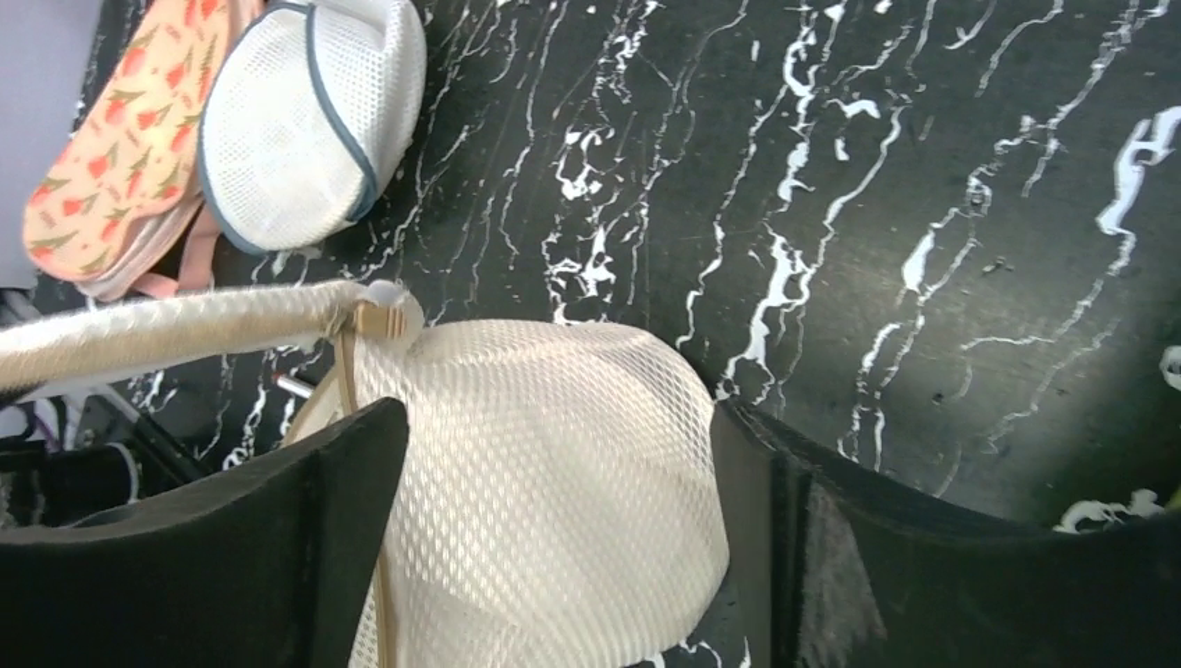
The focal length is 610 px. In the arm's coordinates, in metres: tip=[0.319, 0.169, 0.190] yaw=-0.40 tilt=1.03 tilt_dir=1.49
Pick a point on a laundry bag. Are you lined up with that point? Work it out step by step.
Laundry bag: pixel (337, 41)
Spot straight below the gripper: (692, 399)
Error right in the picture ≈ -0.207 m
Error up in the picture ≈ 0.207 m
Picture right, in the arm's axes = (cos(yaw), sin(yaw)) = (cos(-0.40), sin(-0.40)) = (0.921, -0.389)
Picture up, in the arm's axes = (-sin(yaw), cos(yaw)) = (0.389, 0.921)
Move = error right × picture right + error up × picture up = -0.207 × (0.921, -0.389) + 0.207 × (0.389, 0.921) = (-0.110, 0.271) m
New position = tip + move = (0.319, 0.169) + (-0.110, 0.271) = (0.209, 0.440) m
Length of the move = √((-0.110)² + 0.271²) = 0.292 m
Lined up (within 0.02 m)? 0.292 ≥ 0.02, so no
